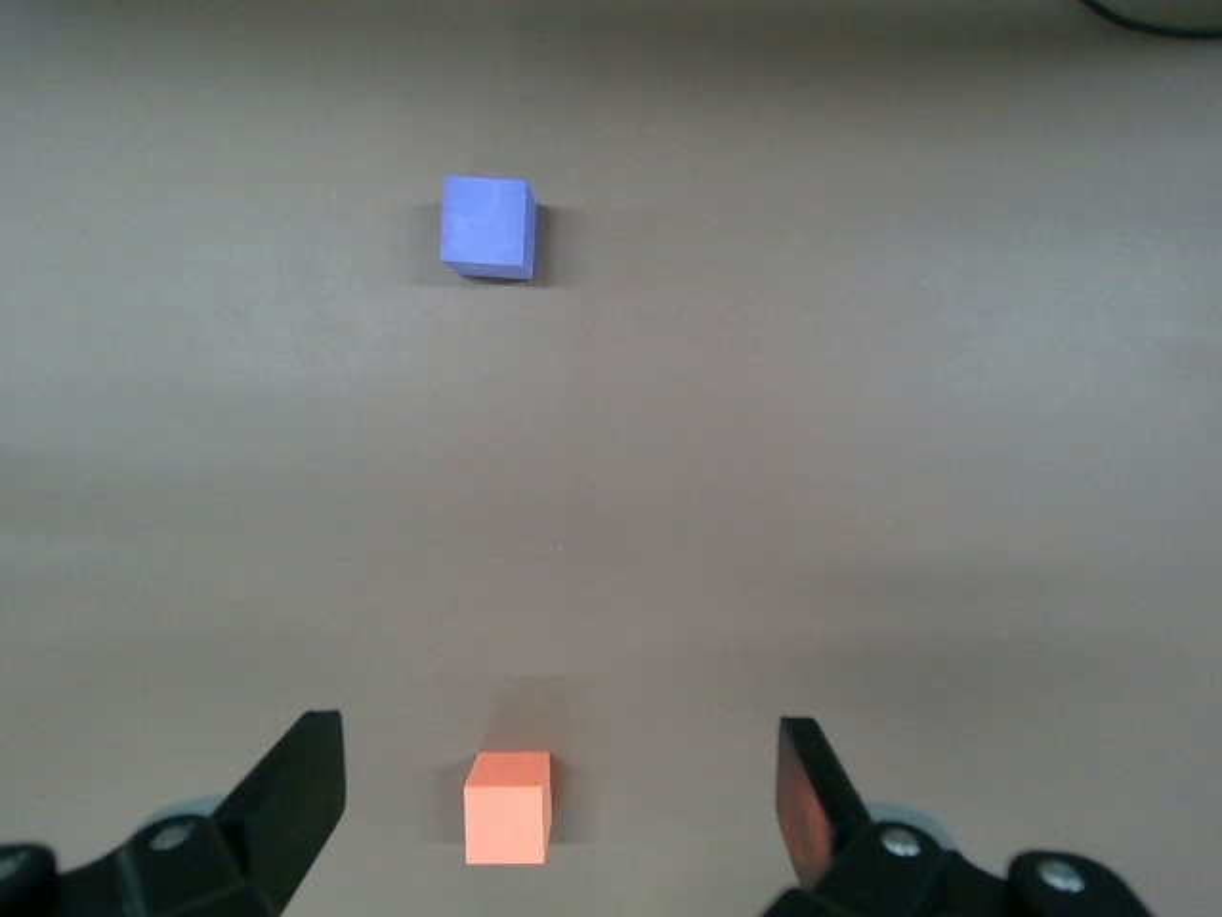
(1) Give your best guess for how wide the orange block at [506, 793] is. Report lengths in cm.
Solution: 6.6 centimetres
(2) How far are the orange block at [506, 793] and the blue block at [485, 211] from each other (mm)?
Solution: 439 millimetres
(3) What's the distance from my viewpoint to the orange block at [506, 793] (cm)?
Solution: 57.0 centimetres
